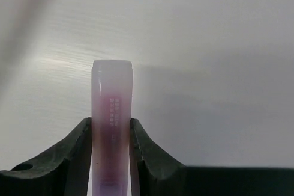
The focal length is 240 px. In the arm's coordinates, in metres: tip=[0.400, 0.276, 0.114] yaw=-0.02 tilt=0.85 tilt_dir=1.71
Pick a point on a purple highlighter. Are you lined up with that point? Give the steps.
Purple highlighter: at (111, 132)
Going straight down, the gripper lands at: (110, 124)
Error right in the picture ≈ 0.002 m
Error up in the picture ≈ -0.003 m
Picture right, in the arm's axes = (cos(yaw), sin(yaw)) = (cos(-0.02), sin(-0.02)) = (1.000, -0.020)
Picture up, in the arm's axes = (-sin(yaw), cos(yaw)) = (0.020, 1.000)
Move = error right · picture right + error up · picture up = 0.002 · (1.000, -0.020) + (-0.003) · (0.020, 1.000) = (0.002, -0.003) m
New position = tip + move = (0.400, 0.276) + (0.002, -0.003) = (0.402, 0.273) m
Distance to move = √(0.002² + (-0.003)²) = 0.004 m
Lined up (within 0.02 m)? 0.004 < 0.02, so yes
